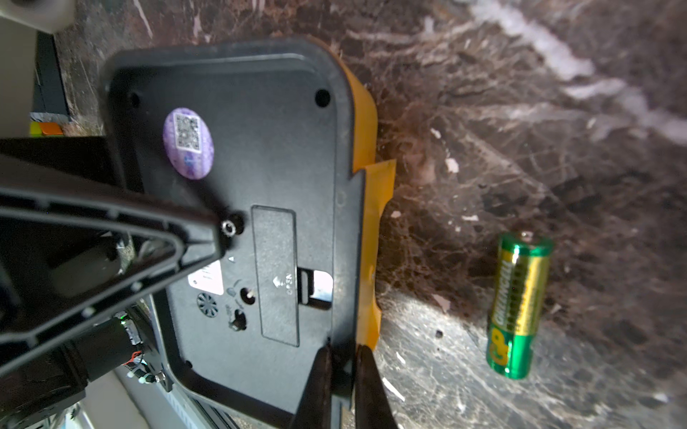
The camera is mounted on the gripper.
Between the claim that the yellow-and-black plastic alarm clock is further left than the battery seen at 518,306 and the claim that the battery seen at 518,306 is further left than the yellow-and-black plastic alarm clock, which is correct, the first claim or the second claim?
the first claim
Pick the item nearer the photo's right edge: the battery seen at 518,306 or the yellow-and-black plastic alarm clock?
the battery
